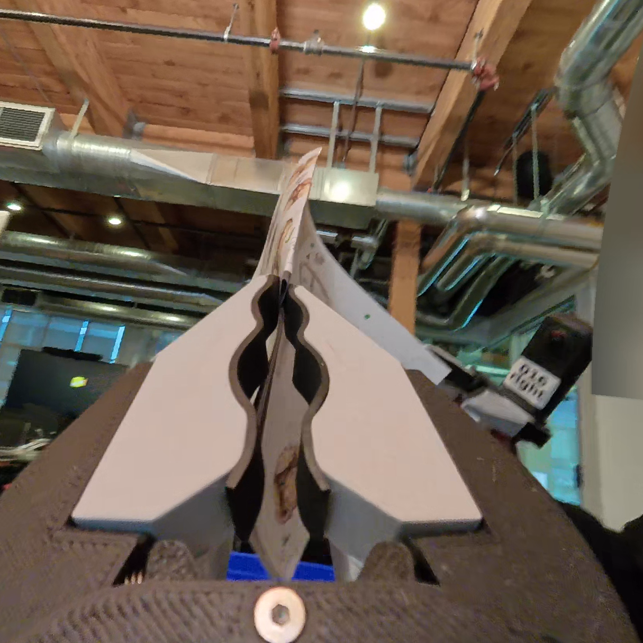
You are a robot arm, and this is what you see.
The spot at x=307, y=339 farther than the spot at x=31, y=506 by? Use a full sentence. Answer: How much farther the spot at x=307, y=339 is than the spot at x=31, y=506 from the camera: 4.3cm.
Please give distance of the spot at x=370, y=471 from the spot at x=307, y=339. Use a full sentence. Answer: A string stretched from the spot at x=370, y=471 to the spot at x=307, y=339 would measure 4.0cm.
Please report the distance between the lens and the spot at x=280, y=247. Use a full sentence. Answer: The camera sees the spot at x=280, y=247 at a depth of 15.1cm.
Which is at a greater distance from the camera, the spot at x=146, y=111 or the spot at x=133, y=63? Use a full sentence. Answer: Ranking the spot at x=146, y=111 and the spot at x=133, y=63 by depth, the farther comes out as the spot at x=146, y=111.
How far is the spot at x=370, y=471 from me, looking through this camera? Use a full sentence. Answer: The camera is separated from the spot at x=370, y=471 by 7.2cm.
